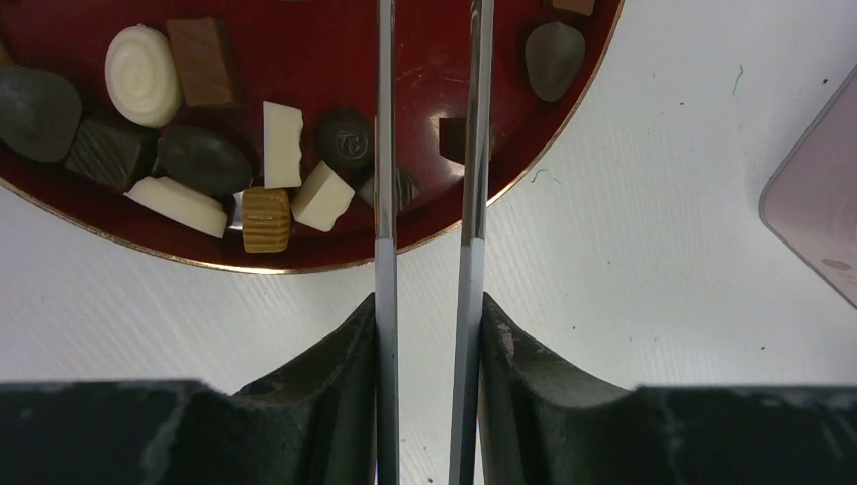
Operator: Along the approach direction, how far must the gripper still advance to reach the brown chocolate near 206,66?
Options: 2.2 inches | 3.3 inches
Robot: 3.3 inches
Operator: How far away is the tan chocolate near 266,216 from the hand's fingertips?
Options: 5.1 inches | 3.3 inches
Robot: 3.3 inches
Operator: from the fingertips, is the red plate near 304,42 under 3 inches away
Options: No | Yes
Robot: No
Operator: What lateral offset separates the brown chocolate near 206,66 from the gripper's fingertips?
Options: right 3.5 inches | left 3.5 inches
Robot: left 3.5 inches
